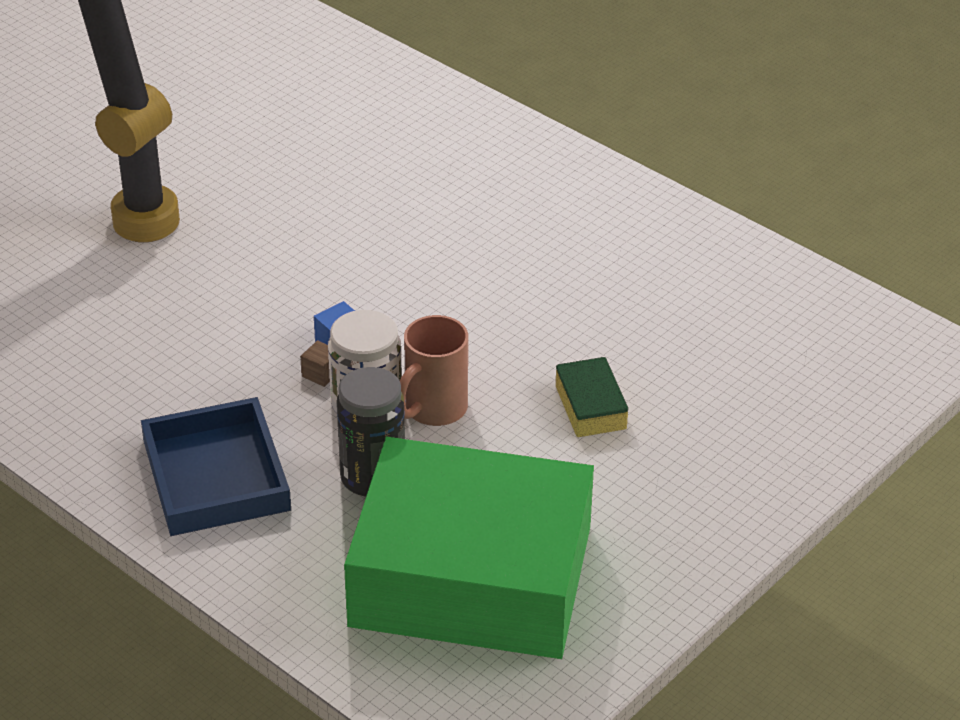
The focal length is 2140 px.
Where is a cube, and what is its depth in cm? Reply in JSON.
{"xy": [316, 364], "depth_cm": 232.3}
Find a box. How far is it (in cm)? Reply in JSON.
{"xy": [470, 547], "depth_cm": 203.5}
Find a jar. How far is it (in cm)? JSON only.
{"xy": [367, 423], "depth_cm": 213.6}
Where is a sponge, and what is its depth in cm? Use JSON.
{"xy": [591, 397], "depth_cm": 228.1}
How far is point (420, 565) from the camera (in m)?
2.017
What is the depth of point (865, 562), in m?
2.997
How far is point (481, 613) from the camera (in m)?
2.026
